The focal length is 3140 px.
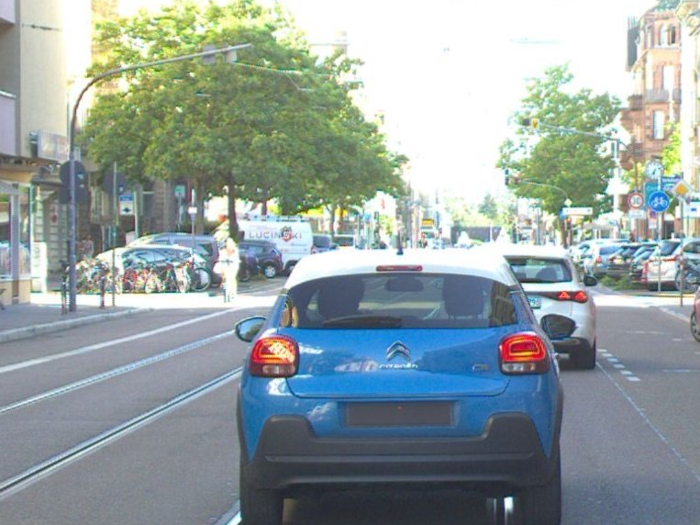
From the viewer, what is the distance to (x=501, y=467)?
15555mm

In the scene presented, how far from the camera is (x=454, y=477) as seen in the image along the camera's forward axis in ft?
51.2

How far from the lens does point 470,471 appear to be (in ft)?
51.1

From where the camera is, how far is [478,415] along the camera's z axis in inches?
613

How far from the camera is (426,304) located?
52.2 ft

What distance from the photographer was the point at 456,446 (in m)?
15.6

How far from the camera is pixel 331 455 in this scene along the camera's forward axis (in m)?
15.6

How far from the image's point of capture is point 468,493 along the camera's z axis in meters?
16.3
